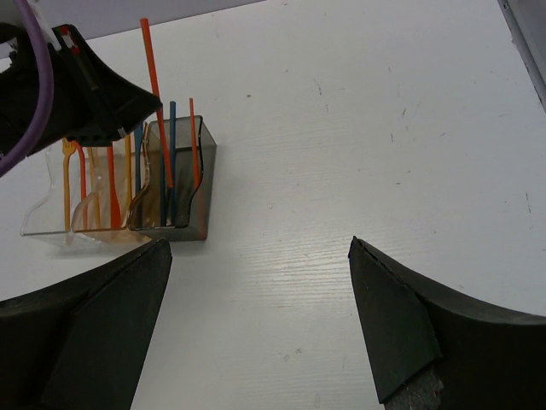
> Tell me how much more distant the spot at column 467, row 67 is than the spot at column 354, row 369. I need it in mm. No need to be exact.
108
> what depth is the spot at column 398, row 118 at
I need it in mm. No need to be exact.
449
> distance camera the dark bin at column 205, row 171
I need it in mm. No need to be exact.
444
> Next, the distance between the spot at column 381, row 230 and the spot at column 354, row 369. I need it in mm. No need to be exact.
158
